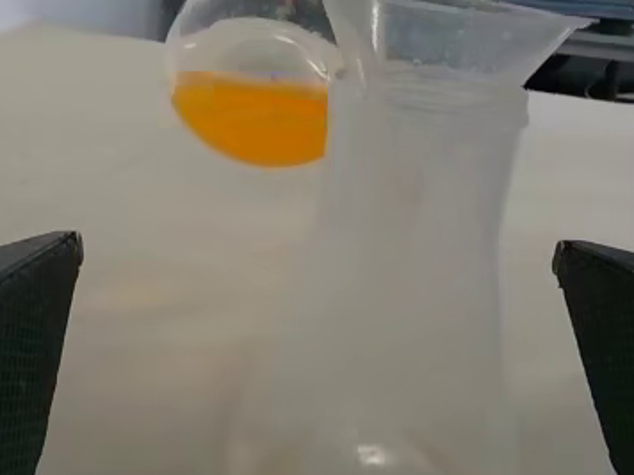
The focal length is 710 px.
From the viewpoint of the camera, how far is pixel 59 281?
9.2cm

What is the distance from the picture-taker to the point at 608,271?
93 mm

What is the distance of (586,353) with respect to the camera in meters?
0.096

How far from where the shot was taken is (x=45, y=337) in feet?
0.280

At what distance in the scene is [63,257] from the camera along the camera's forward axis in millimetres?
93
